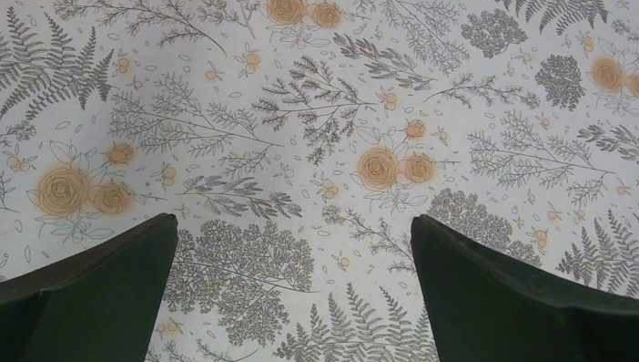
The z-distance from the camera to the spot at column 67, row 149 is 324 mm.
In this image, the depth of the spot at column 55, row 296 is roughly 75 mm.
When the spot at column 207, row 30 and the spot at column 31, row 200 are compared by distance to the camera, the closer is the spot at column 31, row 200.
